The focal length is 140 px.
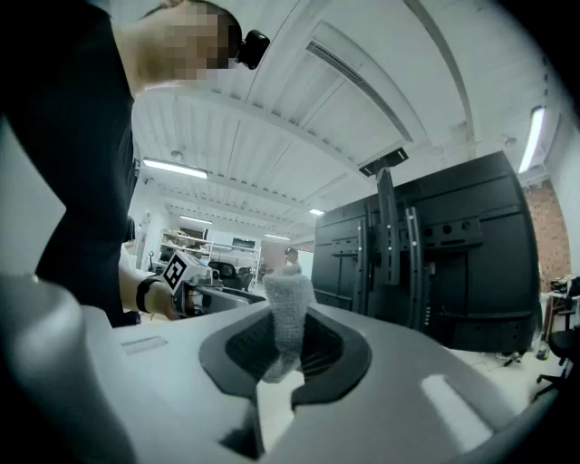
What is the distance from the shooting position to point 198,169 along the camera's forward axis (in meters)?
1.816

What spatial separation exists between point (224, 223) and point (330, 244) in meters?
5.080

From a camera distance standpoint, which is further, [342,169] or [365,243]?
[342,169]

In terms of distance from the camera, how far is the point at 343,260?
0.775 metres

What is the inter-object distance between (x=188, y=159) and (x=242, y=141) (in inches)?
52.92

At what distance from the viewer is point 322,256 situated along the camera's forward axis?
0.941 m

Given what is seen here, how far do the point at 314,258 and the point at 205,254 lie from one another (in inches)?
195.01

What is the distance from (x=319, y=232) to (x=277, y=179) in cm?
202.7

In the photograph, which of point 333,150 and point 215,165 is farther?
point 215,165

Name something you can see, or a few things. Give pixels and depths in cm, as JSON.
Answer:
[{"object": "white cloth", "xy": [287, 314], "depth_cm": 7.6}]

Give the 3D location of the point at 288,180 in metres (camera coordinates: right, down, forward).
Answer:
(-0.032, -1.027, 2.685)

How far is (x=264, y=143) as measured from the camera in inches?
71.36

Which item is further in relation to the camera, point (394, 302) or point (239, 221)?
point (239, 221)

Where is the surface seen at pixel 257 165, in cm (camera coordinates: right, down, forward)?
(-58.7, -119.7, 231.0)

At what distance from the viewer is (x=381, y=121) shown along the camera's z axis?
116.4 centimetres

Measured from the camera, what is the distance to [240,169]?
2.433m

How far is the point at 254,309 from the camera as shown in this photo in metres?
0.081

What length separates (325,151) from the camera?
1.687 m
